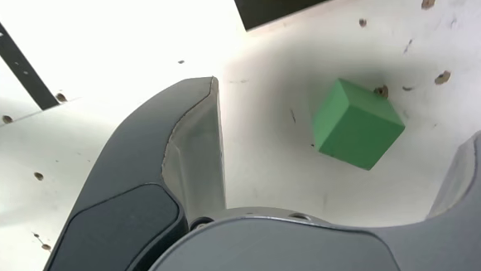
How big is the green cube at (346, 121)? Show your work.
True span ≈ 5.3 cm
Edge pixels: (319, 109), (392, 143)
Apparent span = √((392 - 319)² + (143 - 109)²) = 81 px
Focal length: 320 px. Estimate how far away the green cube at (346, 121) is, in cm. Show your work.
Distance from the camera = focal length × true span / apparent span = 320 × 5.3 / 81 = 20.9 cm
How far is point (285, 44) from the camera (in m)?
0.22
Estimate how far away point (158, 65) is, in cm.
24.4
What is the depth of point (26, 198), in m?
0.34
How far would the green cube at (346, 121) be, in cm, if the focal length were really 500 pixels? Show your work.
Distance from the camera = focal length × true span / apparent span = 500 × 5.3 / 81 = 32.7 cm
